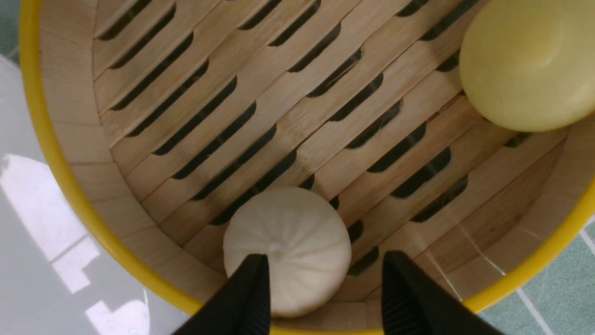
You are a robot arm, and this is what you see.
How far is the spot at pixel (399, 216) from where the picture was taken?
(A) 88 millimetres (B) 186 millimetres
B
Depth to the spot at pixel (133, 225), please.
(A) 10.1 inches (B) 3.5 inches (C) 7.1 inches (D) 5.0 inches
C
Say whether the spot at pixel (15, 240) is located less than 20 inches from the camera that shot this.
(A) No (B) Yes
B
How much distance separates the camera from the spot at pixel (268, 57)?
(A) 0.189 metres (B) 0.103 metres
A
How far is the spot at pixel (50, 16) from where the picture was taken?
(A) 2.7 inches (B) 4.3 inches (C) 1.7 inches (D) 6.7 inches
D
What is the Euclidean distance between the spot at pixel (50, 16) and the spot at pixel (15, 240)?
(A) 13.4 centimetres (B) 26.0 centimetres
A
